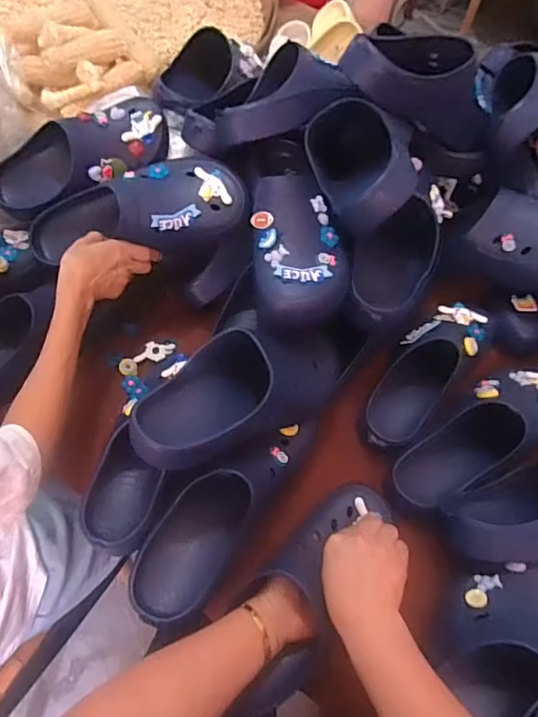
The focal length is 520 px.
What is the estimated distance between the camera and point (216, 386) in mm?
573

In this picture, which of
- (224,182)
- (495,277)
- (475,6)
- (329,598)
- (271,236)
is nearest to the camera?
(329,598)

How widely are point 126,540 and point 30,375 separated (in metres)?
0.208

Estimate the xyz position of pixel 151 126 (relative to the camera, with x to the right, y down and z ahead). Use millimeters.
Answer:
(-161, -314, 717)

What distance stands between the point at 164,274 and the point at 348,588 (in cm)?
48.4

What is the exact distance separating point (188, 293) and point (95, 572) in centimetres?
42.4

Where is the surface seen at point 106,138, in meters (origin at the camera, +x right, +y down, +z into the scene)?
(-0.217, -0.291, 0.697)

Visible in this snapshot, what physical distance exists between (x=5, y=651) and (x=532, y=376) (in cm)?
77.0

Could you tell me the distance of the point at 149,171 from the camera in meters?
0.675

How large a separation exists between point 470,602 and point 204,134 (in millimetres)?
657

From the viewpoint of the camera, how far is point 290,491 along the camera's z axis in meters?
0.628

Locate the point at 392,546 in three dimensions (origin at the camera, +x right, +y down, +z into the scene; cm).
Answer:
(11.7, 17.9, 48.9)

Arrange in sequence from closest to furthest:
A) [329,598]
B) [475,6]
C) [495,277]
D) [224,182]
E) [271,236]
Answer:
[329,598]
[271,236]
[224,182]
[495,277]
[475,6]

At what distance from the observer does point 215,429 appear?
1.785ft

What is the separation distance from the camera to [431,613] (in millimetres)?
544

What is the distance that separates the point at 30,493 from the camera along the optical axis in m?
0.478

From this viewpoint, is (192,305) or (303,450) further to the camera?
(192,305)

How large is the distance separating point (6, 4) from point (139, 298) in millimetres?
747

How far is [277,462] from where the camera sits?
22.89 inches

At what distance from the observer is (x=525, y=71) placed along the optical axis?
0.750 meters

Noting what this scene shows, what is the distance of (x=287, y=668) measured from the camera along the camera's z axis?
0.512 meters

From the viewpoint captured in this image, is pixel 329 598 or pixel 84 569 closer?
pixel 329 598
